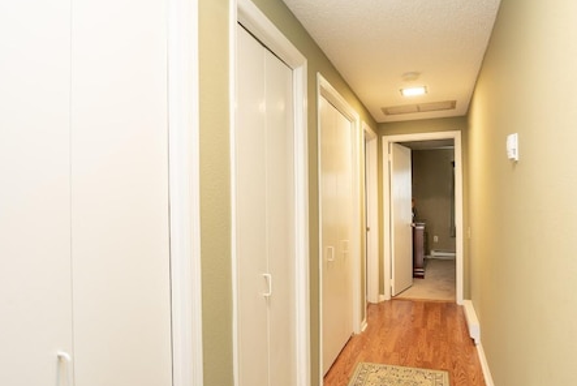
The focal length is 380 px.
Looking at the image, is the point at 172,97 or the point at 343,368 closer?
the point at 172,97

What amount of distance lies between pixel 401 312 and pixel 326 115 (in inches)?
111

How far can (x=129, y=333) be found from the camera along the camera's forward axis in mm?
1099

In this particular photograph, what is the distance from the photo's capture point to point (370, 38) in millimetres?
2592

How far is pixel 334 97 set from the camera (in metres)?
3.10

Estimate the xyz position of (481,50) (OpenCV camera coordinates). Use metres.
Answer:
(1.42, -1.05, 2.81)

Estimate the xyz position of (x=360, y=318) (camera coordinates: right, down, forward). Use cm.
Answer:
(75, 132, 392)

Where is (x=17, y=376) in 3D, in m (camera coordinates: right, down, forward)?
(-0.57, 0.39, 0.78)

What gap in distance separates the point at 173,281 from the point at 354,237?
2.72 meters

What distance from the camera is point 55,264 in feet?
2.87

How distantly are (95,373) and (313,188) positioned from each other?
5.82 ft

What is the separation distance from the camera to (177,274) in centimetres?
127

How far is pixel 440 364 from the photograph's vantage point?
10.1ft

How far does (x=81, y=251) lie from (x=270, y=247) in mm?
1157

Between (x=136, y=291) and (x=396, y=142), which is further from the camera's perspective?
(x=396, y=142)

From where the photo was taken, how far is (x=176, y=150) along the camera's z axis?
1288 millimetres

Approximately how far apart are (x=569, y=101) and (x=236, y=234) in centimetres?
123

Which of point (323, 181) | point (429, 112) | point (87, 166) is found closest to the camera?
point (87, 166)

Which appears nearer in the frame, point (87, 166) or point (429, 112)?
point (87, 166)

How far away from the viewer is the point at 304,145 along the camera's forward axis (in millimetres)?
2351

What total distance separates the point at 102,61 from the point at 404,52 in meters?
2.38

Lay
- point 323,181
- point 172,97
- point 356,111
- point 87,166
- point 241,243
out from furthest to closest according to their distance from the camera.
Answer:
point 356,111
point 323,181
point 241,243
point 172,97
point 87,166

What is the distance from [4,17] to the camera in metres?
0.78
